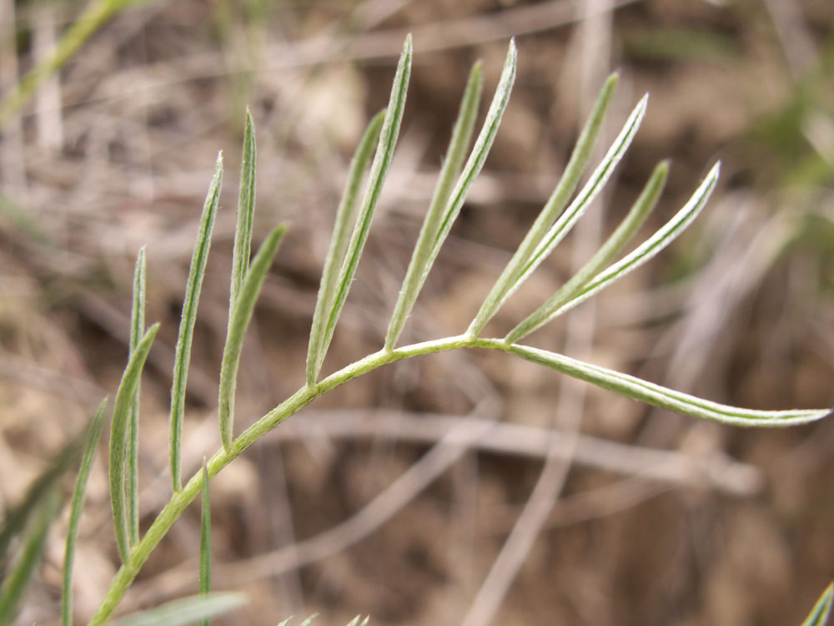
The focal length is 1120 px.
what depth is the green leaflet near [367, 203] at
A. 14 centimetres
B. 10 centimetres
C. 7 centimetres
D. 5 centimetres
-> C. 7 centimetres
